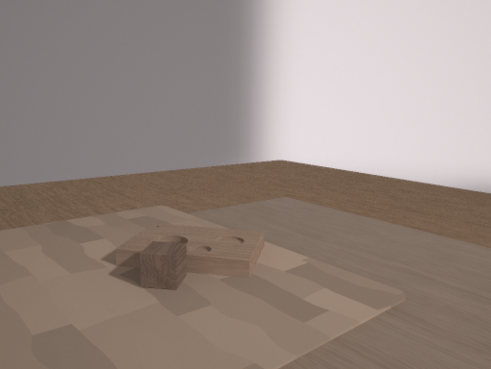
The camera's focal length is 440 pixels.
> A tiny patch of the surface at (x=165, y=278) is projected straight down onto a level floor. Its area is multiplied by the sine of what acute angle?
0°.
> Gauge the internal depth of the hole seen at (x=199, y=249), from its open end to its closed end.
0.4 cm.
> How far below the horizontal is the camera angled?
11°.
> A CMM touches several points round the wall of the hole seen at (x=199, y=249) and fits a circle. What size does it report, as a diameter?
2.6 cm.
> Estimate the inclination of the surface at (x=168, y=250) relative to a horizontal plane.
2°.
